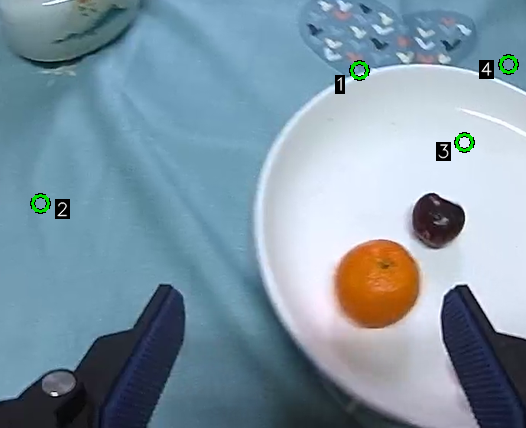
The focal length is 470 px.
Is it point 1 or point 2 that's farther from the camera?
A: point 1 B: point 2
A
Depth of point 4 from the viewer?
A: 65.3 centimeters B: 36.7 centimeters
B
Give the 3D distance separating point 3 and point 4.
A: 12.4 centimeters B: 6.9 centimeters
A
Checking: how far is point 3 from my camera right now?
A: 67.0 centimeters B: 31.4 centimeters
B
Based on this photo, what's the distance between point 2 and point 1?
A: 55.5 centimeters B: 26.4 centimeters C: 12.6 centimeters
B
